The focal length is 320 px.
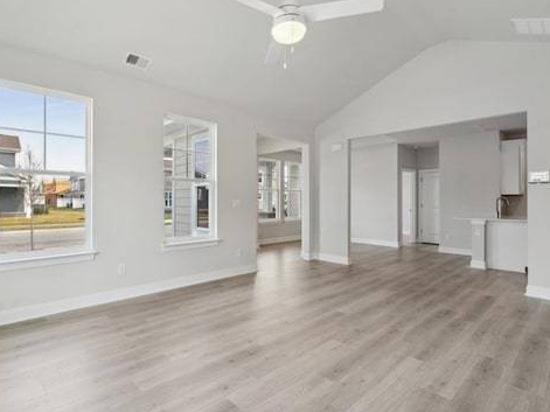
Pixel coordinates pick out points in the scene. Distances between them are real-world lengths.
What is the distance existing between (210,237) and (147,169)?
157cm

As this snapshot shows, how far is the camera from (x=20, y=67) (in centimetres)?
316

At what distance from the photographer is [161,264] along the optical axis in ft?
14.8

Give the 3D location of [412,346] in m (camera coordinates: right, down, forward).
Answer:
(1.22, 1.25, 3.06)

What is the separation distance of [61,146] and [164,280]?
2208mm

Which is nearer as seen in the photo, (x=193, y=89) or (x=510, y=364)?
(x=510, y=364)

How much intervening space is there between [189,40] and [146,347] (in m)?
3.36

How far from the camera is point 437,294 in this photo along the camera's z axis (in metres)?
4.70

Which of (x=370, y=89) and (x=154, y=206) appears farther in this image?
(x=370, y=89)

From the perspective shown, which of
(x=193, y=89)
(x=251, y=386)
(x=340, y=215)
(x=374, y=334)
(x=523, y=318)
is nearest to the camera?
(x=251, y=386)

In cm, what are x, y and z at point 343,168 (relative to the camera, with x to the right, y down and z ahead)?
(137, -77, 673)

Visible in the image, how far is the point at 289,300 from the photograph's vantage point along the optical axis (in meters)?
4.26

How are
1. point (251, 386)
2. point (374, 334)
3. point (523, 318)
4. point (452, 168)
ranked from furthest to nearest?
point (452, 168) → point (523, 318) → point (374, 334) → point (251, 386)

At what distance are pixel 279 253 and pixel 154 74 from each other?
16.3 feet

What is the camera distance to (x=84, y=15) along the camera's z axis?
303 centimetres

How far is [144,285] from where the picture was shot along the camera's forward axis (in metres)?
4.31

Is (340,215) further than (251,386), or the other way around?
(340,215)

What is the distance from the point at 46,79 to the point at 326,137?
512 cm

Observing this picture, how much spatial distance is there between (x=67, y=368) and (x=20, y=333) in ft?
3.36

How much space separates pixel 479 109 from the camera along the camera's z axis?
511 centimetres

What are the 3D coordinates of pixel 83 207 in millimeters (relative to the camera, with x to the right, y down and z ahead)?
(-2357, 14, 3777)

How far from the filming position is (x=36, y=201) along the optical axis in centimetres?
344

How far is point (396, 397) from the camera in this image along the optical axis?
227 cm
